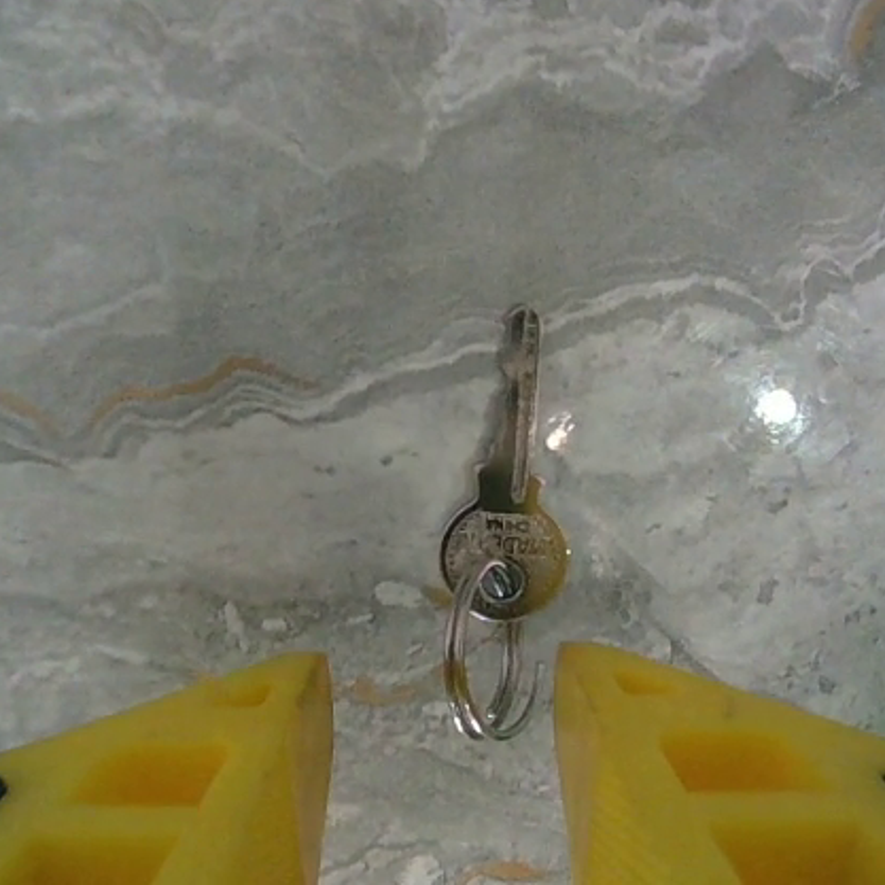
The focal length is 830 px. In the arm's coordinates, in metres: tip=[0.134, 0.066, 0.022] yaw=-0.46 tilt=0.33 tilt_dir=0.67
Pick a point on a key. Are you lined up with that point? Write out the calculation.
Key: pixel (504, 525)
Going straight down, the gripper lands at: (429, 631)
Gap right in the picture ~ 0.010 m
Gap up in the picture ~ 0.014 m
Picture right, in the arm's axes = (cos(yaw), sin(yaw)) = (cos(-0.46), sin(-0.46)) = (0.896, -0.444)
Picture up, in the arm's axes = (-sin(yaw), cos(yaw)) = (0.444, 0.896)
Move = gap right * picture right + gap up * picture up = 0.010 * (0.896, -0.444) + 0.014 * (0.444, 0.896) = (0.015, 0.008) m
Target = tip + move = (0.134, 0.066) + (0.015, 0.008) = (0.149, 0.074) m
Length of the move = sqrt(0.015**2 + 0.008**2) = 0.017 m
Lined up (within 0.02 m)? 0.017 < 0.02, so yes
